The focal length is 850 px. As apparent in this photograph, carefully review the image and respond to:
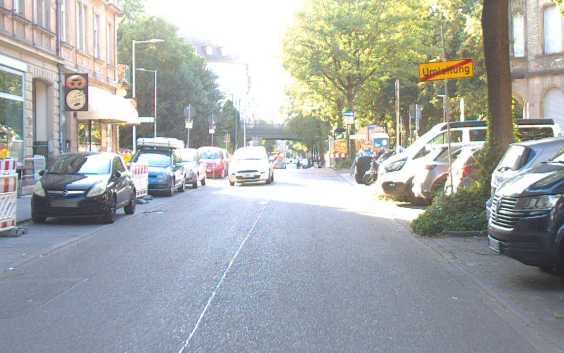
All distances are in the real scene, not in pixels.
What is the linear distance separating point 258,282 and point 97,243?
223 inches

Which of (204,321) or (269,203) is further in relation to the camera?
(269,203)

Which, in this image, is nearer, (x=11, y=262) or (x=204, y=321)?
(x=204, y=321)

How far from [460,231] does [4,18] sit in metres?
18.5

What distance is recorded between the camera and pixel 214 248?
1314cm

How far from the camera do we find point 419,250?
500 inches

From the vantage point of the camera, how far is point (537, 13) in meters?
39.7

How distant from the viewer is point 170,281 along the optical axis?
1021 centimetres

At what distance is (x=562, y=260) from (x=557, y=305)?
80 centimetres

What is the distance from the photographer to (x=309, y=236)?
1486 centimetres

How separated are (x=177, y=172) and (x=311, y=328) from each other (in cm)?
2214

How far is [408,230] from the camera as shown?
15706 millimetres

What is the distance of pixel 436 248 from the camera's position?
13039 mm

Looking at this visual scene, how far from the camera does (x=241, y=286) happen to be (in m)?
9.68

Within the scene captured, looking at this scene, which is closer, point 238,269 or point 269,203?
point 238,269

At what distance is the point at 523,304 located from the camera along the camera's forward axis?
27.5 feet

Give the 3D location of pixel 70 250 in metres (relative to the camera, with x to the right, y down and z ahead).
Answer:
(-3.41, 1.13, 14.05)

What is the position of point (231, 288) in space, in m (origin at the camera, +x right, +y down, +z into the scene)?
(-0.56, 1.18, 9.57)

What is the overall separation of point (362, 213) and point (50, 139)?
1663cm

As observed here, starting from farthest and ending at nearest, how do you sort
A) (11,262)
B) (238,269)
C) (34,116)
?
1. (34,116)
2. (11,262)
3. (238,269)

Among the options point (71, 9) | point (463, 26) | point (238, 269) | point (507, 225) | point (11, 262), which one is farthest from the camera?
point (463, 26)

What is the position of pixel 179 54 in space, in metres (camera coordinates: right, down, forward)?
(-8.59, -9.84, 72.22)

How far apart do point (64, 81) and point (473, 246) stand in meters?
24.3
